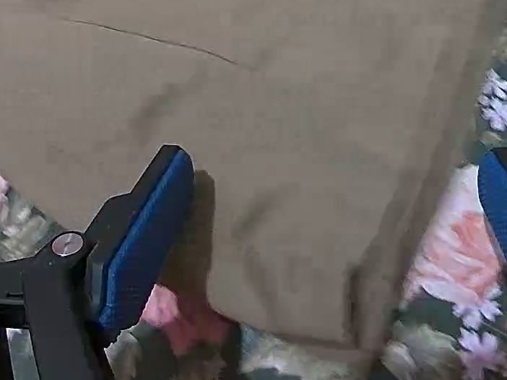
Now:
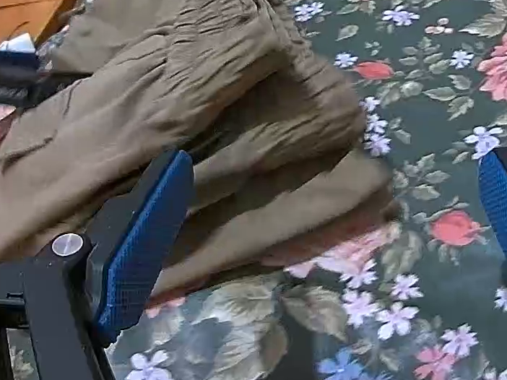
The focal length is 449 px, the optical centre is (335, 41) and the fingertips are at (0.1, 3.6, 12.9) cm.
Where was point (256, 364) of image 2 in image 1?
out of view
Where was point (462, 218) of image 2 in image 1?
out of view
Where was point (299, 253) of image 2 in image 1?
[398, 270]
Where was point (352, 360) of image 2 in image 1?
out of view
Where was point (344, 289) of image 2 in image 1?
[460, 329]
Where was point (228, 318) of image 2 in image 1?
[293, 370]
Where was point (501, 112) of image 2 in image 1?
out of view
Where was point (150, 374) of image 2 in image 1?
out of view
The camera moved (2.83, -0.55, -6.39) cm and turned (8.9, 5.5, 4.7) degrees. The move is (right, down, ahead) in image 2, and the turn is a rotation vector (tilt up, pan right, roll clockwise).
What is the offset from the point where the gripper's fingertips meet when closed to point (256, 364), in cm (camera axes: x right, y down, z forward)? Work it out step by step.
In image 1: out of view, so can't triangulate
Depth by eye ≈ 12.7 cm
Right of the camera ≈ -2.8 cm
Down from the camera ≈ 11.5 cm
From the fingertips = (right, down, depth) − fingertips = (-2.8, 11.5, 12.7) − (0.1, 3.6, 12.9) = (-2.9, 7.9, -0.2) cm
Between the fingers? no
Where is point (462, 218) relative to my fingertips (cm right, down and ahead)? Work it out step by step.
In image 1: out of view, so can't triangulate
Depth by eye ≈ 17.9 cm
Right of the camera ≈ 5.6 cm
Down from the camera ≈ 7.7 cm
From the fingertips = (right, down, depth) − fingertips = (5.6, 7.7, 17.9) − (0.1, 3.6, 12.9) = (5.5, 4.1, 5.0) cm
Between the fingers? no
